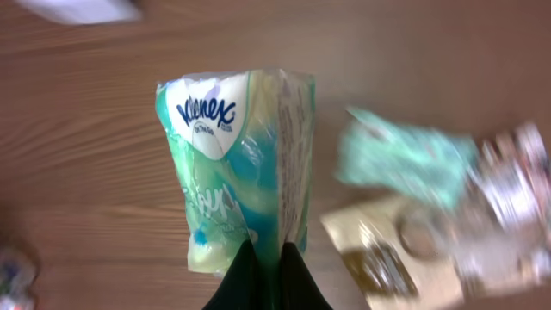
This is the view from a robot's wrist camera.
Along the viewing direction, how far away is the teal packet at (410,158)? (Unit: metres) Somewhere near 0.278 m.
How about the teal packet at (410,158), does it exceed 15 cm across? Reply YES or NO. NO.
